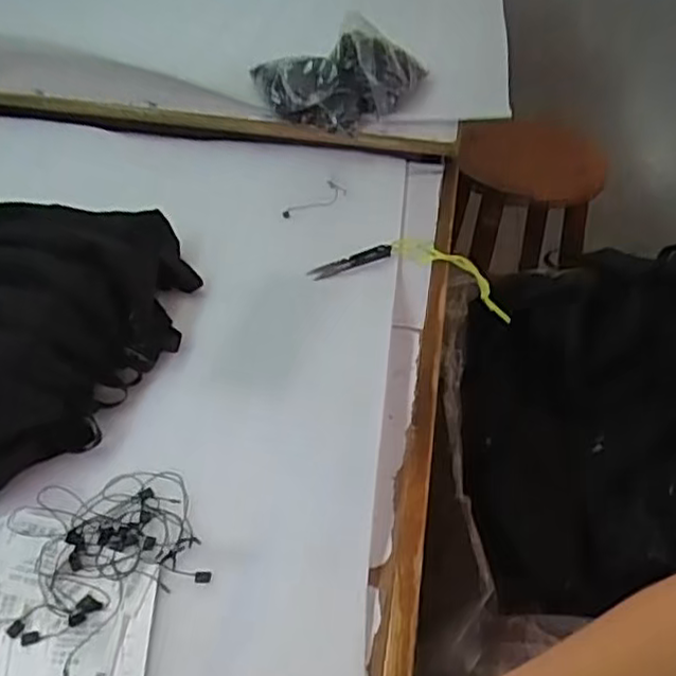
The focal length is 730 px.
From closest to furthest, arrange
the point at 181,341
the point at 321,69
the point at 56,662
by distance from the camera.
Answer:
1. the point at 56,662
2. the point at 181,341
3. the point at 321,69

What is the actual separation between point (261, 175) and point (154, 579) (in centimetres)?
49.8

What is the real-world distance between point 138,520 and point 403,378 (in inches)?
10.18

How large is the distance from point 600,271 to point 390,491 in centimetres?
64.8

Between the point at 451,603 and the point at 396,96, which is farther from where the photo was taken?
the point at 396,96

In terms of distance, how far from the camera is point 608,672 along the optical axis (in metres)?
0.334

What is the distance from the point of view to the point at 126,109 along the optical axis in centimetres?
92.2

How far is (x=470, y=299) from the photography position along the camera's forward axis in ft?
3.395

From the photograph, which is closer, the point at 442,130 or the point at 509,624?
the point at 509,624

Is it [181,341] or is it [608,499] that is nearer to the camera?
[181,341]

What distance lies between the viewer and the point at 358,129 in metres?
0.916

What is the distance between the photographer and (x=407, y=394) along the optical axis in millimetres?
633

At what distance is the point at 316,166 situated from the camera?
0.870 m

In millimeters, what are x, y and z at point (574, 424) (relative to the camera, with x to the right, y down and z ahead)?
(297, 108, 910)

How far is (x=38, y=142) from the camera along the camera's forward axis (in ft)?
2.811

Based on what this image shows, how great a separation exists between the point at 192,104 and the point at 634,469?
73.0cm

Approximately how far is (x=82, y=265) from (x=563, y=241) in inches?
42.57

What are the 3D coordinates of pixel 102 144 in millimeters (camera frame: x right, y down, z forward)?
(-279, -229, 858)

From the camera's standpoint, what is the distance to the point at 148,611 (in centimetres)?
46.0

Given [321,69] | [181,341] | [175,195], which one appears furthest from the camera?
[321,69]

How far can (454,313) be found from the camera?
100.4cm

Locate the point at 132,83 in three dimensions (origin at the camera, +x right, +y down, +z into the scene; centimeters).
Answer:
(-26.5, -32.9, 93.7)
